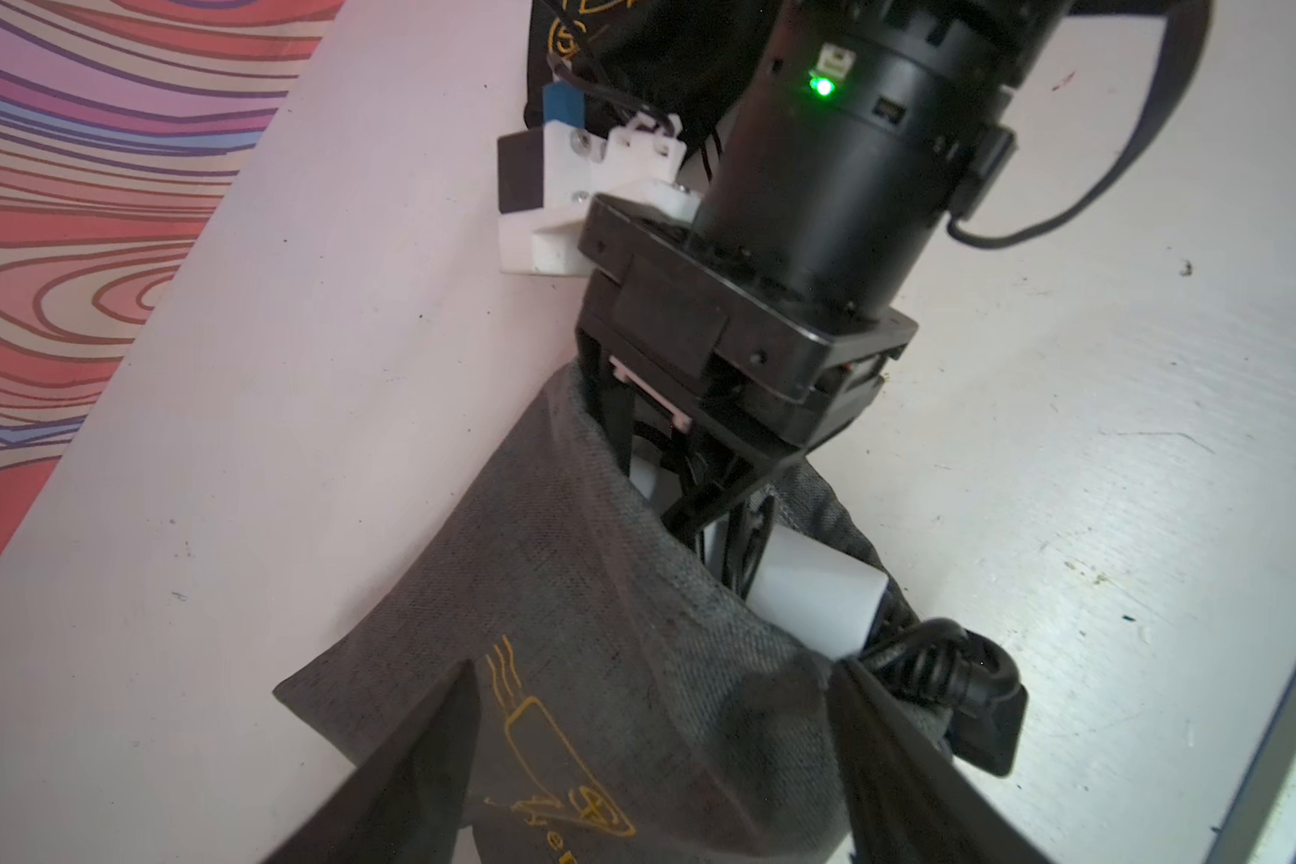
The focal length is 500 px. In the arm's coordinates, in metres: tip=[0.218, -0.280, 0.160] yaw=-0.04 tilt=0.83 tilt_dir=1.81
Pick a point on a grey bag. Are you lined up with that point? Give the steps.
Grey bag: pixel (656, 743)
Going straight down, the gripper lands at: (684, 669)
Error right in the picture: about -0.016 m
Error up in the picture: about -0.024 m
Picture right, in the arm's axes = (cos(yaw), sin(yaw)) = (cos(-0.04), sin(-0.04)) = (0.999, -0.040)
Picture up, in the arm's axes = (-sin(yaw), cos(yaw)) = (0.040, 0.999)
Move = error right * picture right + error up * picture up = -0.016 * (0.999, -0.040) + (-0.024) * (0.040, 0.999) = (-0.017, -0.023) m
Target = tip + move = (0.218, -0.280) + (-0.017, -0.023) = (0.201, -0.303) m
Length of the move = sqrt((-0.017)^2 + (-0.023)^2) = 0.029 m
Lined up (within 0.02 m)? 0.029 >= 0.02, so no
